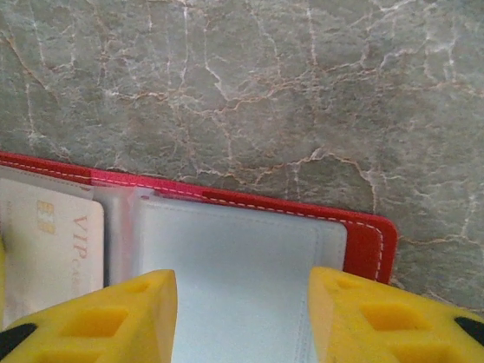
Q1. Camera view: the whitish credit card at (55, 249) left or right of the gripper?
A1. left

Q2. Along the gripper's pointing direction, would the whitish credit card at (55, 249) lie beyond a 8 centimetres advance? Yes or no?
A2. no

